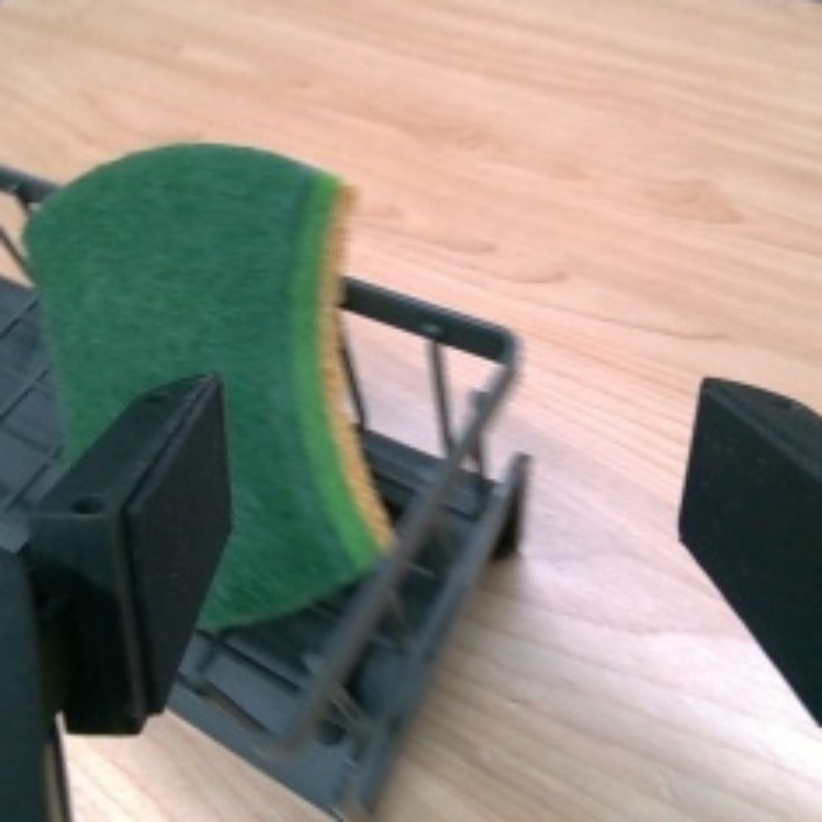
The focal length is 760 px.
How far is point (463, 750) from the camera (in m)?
0.208
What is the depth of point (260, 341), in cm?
14.4
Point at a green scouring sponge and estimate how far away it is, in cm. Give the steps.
Pixel: (187, 243)
Opposite edges: (173, 150), (266, 616)
Size in pixels = √((266 − 173)² + (616 − 150)²) = 475 px
Actual size ≈ 9.5 cm
Depth = focal length × actual size / size in pixels = 760 × 9.5 / 475 = 15.2 cm
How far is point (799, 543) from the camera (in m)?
0.078
